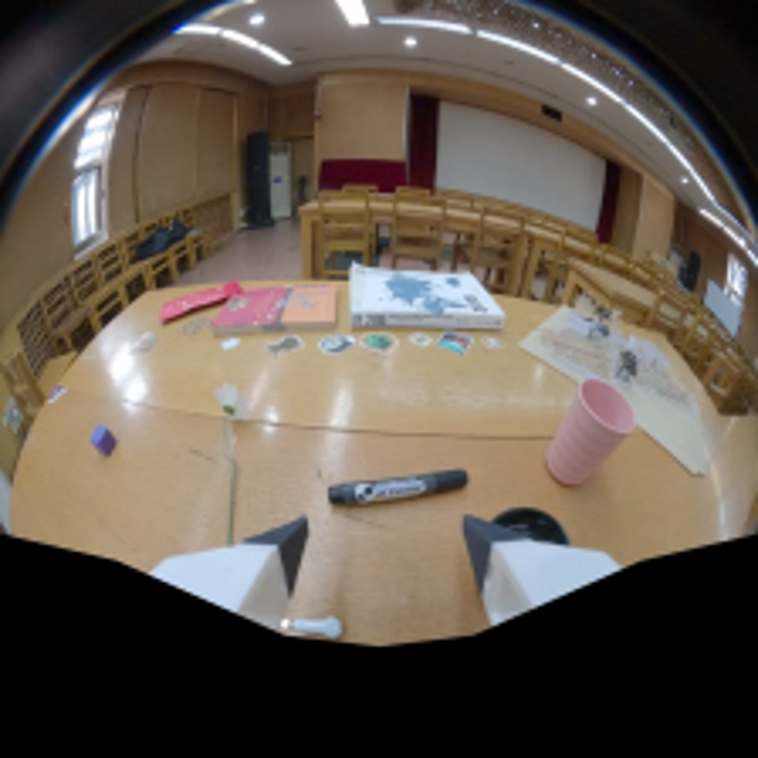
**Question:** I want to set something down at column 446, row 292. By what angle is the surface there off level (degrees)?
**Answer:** 1

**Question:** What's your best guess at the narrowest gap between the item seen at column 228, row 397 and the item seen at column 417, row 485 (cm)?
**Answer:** 14.4

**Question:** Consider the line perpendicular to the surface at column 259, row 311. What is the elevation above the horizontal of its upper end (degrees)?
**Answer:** 89

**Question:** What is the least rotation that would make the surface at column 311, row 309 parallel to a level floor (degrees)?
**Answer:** 2

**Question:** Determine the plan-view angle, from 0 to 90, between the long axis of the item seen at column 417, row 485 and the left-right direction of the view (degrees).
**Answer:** 10

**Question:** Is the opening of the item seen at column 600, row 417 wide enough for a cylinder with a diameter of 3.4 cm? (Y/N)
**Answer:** Y.

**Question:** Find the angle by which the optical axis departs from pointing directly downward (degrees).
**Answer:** 50

